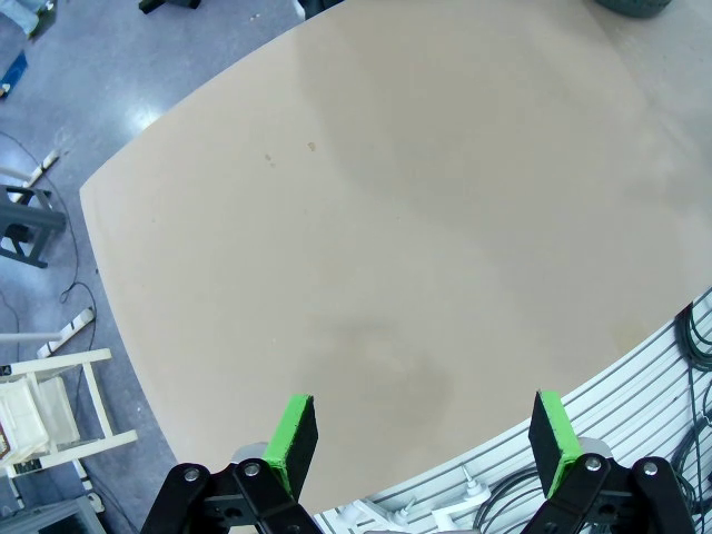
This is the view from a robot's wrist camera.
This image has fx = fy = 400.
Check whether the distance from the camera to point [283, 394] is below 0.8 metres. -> Yep.
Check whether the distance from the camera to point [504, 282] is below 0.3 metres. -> Nope.
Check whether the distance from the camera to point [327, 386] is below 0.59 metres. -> Yep.
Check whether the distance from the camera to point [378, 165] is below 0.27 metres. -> Nope.
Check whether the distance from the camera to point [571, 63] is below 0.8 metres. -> Yep.
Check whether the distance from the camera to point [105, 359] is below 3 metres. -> Yep.
